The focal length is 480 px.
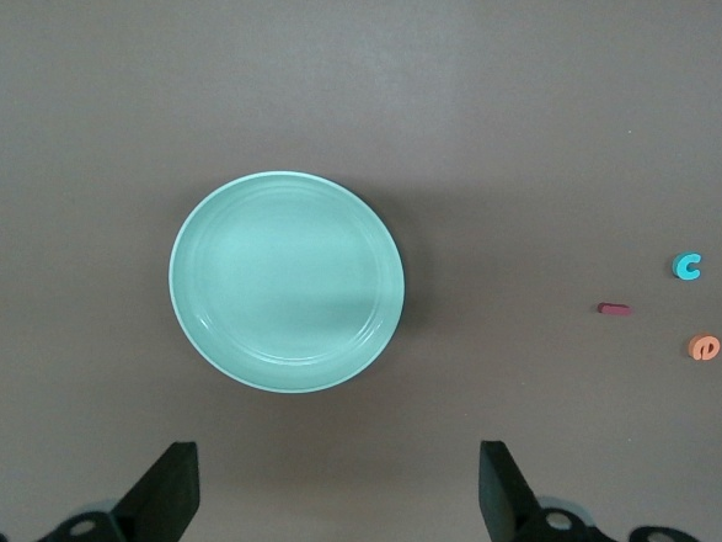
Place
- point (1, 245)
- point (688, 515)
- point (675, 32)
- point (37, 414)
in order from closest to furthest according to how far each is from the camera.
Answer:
1. point (675, 32)
2. point (1, 245)
3. point (37, 414)
4. point (688, 515)

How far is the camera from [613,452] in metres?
0.482

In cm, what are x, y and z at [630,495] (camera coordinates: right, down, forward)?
(28.8, 24.0, 49.8)

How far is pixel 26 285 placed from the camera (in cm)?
43.3

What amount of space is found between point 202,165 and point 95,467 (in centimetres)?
33.2

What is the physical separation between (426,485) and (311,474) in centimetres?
12.0

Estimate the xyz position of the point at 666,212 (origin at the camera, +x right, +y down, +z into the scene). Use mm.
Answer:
(269, -51, 411)

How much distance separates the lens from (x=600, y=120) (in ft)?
1.279

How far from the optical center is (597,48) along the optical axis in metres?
0.374

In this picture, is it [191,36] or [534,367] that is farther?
[534,367]

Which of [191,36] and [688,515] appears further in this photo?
[688,515]

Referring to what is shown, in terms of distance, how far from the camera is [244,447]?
1.580 feet

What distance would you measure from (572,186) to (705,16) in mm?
160

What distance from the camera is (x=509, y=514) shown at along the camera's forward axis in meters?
0.114

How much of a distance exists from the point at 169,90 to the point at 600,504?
583 millimetres

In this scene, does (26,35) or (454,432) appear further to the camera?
(454,432)

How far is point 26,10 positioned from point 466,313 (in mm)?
434

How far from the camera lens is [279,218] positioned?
0.411 m

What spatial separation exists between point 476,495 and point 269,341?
10.77 inches

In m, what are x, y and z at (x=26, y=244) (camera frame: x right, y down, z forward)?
(-0.295, -0.023, 0.422)

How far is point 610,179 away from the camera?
404mm

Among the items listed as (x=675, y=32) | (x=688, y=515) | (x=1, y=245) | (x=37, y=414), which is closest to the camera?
(x=675, y=32)

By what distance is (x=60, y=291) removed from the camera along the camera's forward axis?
17.12 inches
